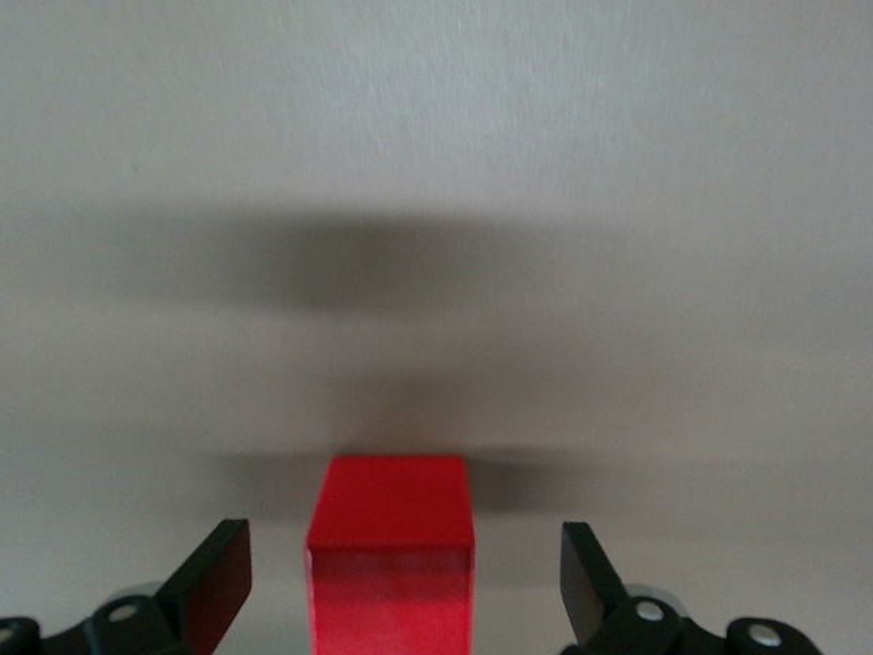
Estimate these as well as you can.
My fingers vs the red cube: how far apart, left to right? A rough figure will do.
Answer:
Left: 3mm
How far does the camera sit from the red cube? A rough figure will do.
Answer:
About 139mm
